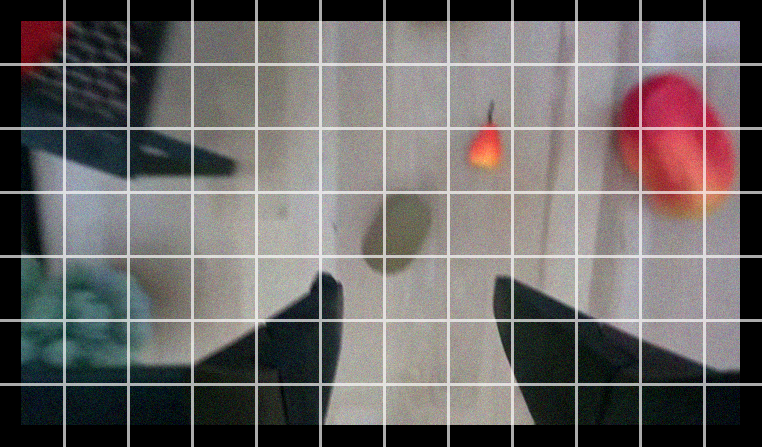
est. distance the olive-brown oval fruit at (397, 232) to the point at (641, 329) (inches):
9
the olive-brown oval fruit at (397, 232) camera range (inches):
12
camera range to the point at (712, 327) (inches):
13
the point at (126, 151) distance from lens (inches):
8
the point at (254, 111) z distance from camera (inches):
13
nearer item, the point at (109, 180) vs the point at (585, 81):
point at (585, 81)
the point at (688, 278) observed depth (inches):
12
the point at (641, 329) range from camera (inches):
13
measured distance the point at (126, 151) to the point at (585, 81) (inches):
13
